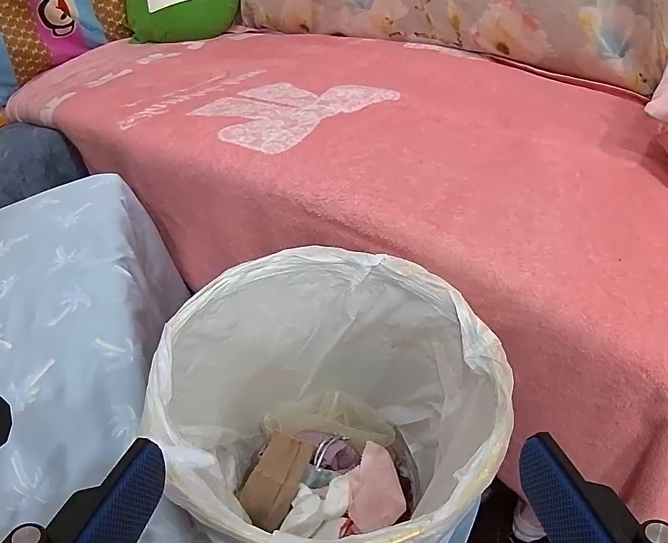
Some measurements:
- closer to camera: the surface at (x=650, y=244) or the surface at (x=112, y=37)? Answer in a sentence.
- Pretty sure it's the surface at (x=650, y=244).
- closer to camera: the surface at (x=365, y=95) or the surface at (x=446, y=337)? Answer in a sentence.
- Pretty sure it's the surface at (x=446, y=337).
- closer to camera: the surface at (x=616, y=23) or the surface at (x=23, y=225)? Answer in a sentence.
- Pretty sure it's the surface at (x=23, y=225).
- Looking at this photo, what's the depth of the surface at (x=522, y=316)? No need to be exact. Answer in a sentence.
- The depth is 317 millimeters.
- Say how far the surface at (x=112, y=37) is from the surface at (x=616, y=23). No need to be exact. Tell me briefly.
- About 1324 millimeters apart.
